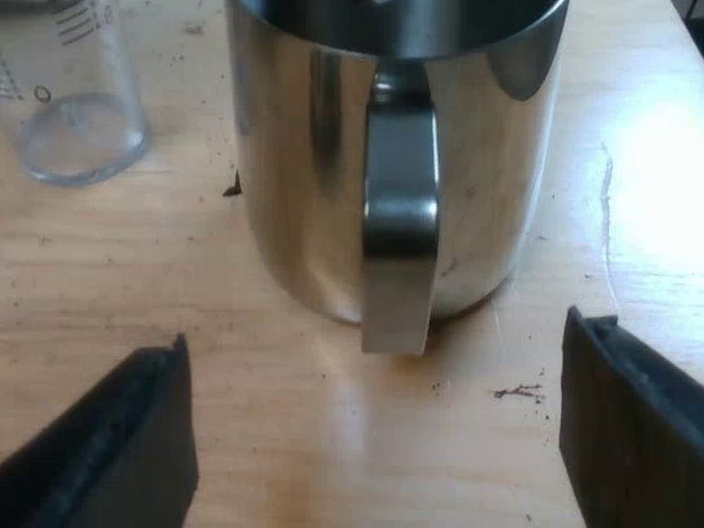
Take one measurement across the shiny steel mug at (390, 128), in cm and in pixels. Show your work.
True span ~ 7.2 cm
Edge pixels: (237, 128), (548, 128)
Apparent span = 548 - 237 = 311 px
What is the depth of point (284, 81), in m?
0.158
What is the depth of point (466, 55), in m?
0.146
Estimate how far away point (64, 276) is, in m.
0.224
